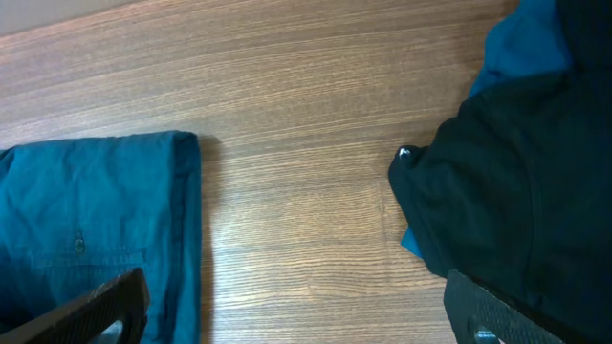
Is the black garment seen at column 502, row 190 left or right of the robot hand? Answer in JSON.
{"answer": "right"}
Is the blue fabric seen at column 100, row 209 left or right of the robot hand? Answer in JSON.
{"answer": "left"}
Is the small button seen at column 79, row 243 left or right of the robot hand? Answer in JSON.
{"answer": "left"}
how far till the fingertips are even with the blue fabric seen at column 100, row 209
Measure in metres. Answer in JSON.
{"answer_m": 0.182}
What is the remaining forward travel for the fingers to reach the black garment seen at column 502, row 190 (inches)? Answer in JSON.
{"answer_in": 6.4}
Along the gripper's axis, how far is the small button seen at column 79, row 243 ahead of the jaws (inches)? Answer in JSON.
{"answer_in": 6.8}
